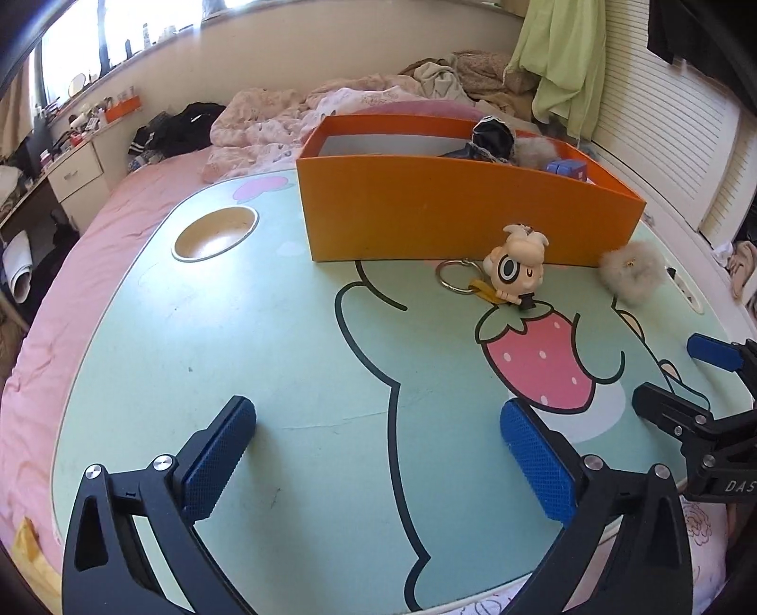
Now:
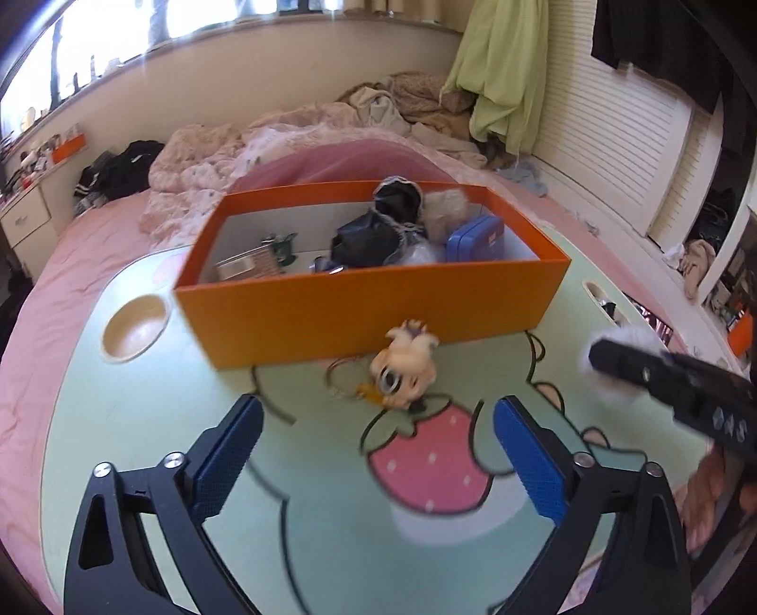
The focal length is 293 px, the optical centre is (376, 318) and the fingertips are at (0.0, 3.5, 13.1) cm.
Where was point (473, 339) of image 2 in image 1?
[562, 264]
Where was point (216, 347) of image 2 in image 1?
[325, 232]
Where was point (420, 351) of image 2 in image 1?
[537, 243]
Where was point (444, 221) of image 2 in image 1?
[537, 158]
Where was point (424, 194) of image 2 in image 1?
[516, 137]
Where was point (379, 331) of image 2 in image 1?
[486, 238]
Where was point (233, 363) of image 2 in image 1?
[335, 255]
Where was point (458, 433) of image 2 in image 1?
[563, 337]
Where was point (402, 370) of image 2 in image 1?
[521, 258]
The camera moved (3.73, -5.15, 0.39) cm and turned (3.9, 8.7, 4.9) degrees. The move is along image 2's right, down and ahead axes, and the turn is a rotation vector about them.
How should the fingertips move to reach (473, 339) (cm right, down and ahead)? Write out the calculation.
Same point in image 1: (562, 264)
Lens distortion: too large to triangulate
Depth by eye ≈ 19.7 cm
Right of the camera ≈ 6.8 cm
Down from the camera ≈ 1.5 cm
Offset = (right, down, depth) - fingertips = (6.8, 1.5, 19.7) - (0.0, 3.5, 13.1) = (6.8, -2.0, 6.6) cm
Between the fingers? no
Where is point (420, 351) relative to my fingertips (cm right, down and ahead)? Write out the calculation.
Same point in image 1: (537, 243)
Lens distortion: too large to triangulate
Depth by eye ≈ 14.0 cm
Right of the camera = (x - centre x) × depth / focal length = (420 - 376) × 14.0 / 293 = 2.1 cm
Down from the camera = (y - centre y) × depth / focal length = (351 - 318) × 14.0 / 293 = 1.6 cm
Offset = (right, down, depth) - fingertips = (2.1, 1.6, 14.0) - (0.0, 3.5, 13.1) = (2.1, -1.9, 0.9) cm
Between the fingers? maybe
